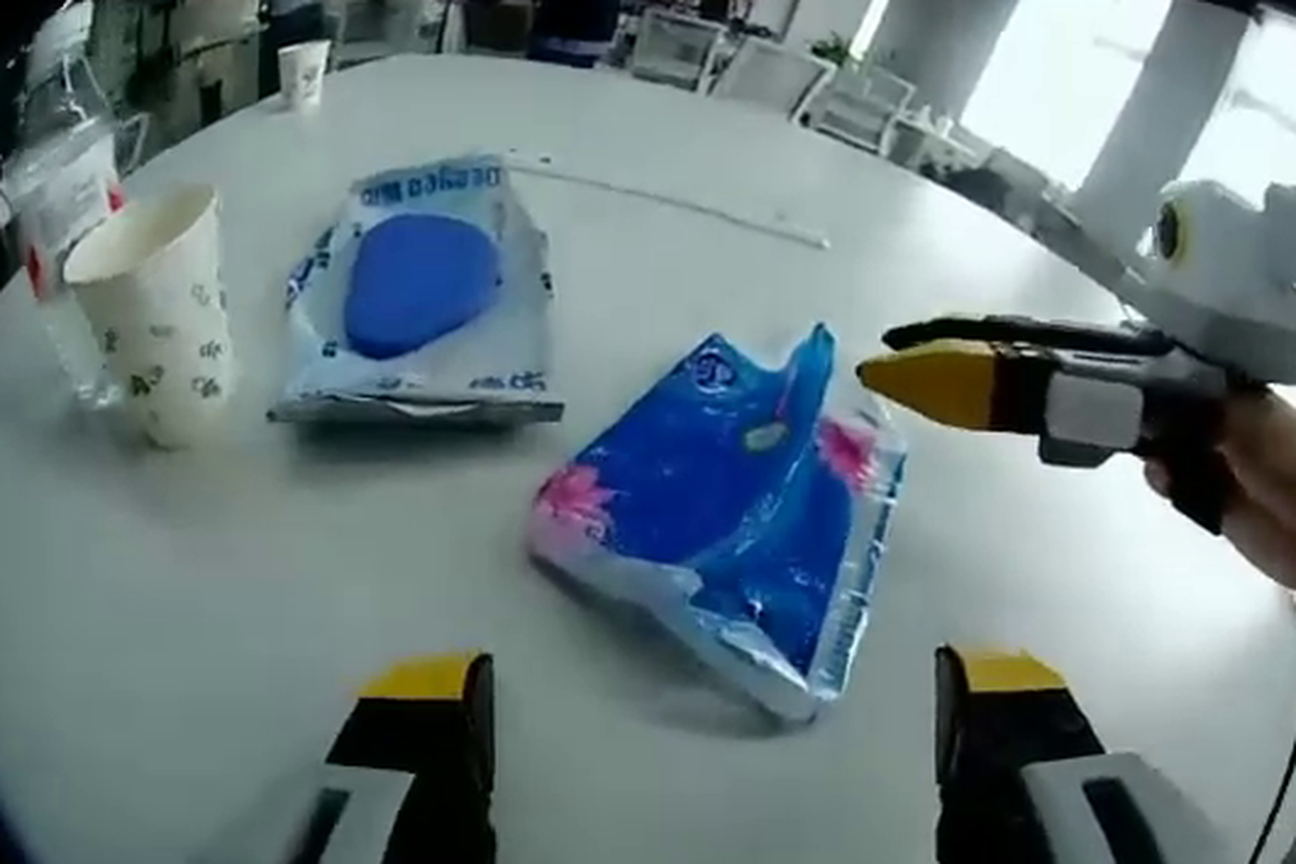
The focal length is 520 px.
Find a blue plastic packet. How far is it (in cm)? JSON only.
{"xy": [728, 508], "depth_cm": 15.3}
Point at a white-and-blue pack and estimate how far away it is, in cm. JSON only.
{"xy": [484, 372], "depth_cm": 17.7}
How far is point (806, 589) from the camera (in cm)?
16.1
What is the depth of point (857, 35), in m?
3.830
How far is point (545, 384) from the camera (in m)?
0.176
